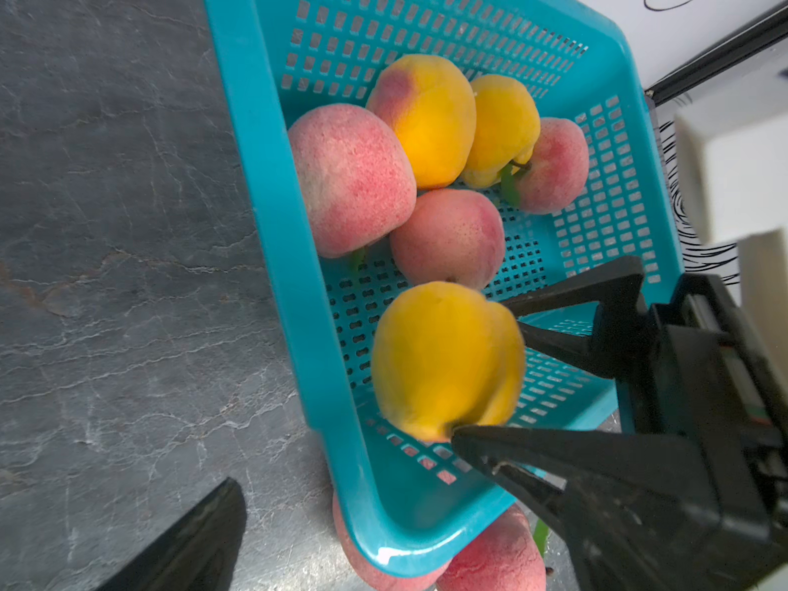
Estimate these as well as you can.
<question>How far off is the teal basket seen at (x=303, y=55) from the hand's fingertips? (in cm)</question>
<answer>about 22 cm</answer>
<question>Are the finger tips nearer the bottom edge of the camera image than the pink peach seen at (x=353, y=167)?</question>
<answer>yes</answer>
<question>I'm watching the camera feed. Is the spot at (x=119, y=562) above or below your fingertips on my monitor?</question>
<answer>below</answer>
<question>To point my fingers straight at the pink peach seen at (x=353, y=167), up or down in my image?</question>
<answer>up</answer>
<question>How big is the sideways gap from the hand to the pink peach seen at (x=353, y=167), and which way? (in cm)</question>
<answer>left 2 cm</answer>
